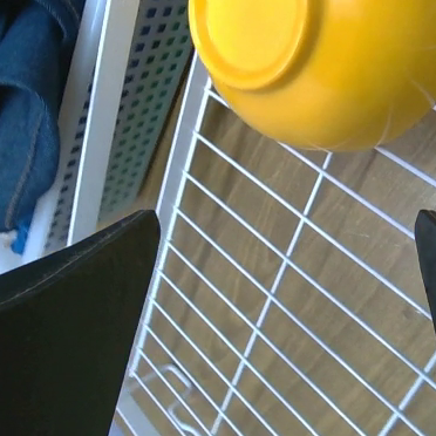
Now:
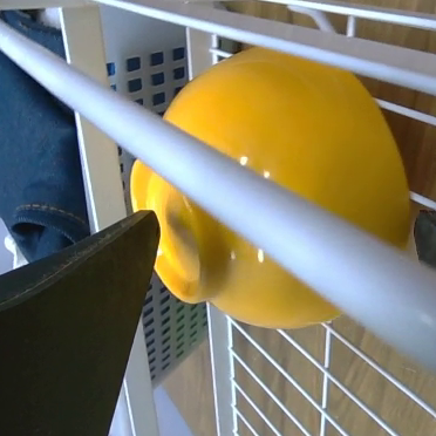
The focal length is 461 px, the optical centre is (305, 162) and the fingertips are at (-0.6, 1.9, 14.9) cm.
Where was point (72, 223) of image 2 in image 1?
[68, 12]
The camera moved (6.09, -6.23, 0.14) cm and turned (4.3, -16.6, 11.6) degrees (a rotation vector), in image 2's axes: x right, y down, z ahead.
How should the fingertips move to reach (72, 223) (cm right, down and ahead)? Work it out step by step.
Match in image 1: (68, 12)
Lens distortion: small
Without the rotation = (68, 12) rotated by (-4.3, 16.6, -11.6) degrees = (202, 94)
Disparity in x = 202 - 72 = 130 px
Pixels from centre = 202 - 305 = -103 px
Depth = (focal length · move right - pixels from centre · move ahead) / disparity = (461 · 6.09 - (-103) · 0.14) / 130 = (2807.49 - (-14.42)) / 130 = 2821.91 / 130 = 21.7 cm
Right of the camera = (x - centre x) · depth / focal length = (72 - 305) · 21.7 / 461 = -11.0 cm
Down from the camera = (y - centre y) · depth / focal length = (223 - 162) · 21.7 / 461 = 2.9 cm
Offset = (right, down, depth) - fingertips = (-11.0, 2.9, 21.7) - (-0.6, 1.9, 14.9) = (-10.4, 1.0, 6.8) cm
If I closed now, would that point be between the fingertips? no
